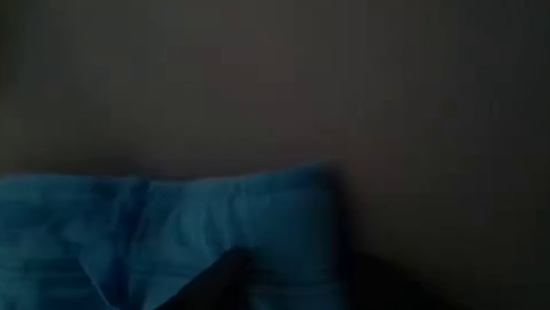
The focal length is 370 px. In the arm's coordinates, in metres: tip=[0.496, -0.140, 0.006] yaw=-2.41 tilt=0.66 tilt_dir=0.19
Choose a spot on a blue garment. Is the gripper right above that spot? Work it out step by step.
Blue garment: at (121, 252)
Where the gripper would land: (296, 260)
Offset right in the picture ≈ -0.057 m
Offset up in the picture ≈ -0.001 m
Picture right, in the arm's axes = (cos(yaw), sin(yaw)) = (cos(-2.41), sin(-2.41)) = (-0.744, -0.668)
Picture up, in the arm's axes = (-sin(yaw), cos(yaw)) = (0.668, -0.744)
Move = offset right × picture right + offset up × picture up = -0.057 × (-0.744, -0.668) + (-0.001) × (0.668, -0.744) = (0.042, 0.039) m
Target = tip + move = (0.496, -0.140) + (0.042, 0.039) = (0.538, -0.101) m
Distance to move = √(0.042² + 0.039²) = 0.057 m
Lined up (within 0.02 m)? 0.057 ≥ 0.02, so no
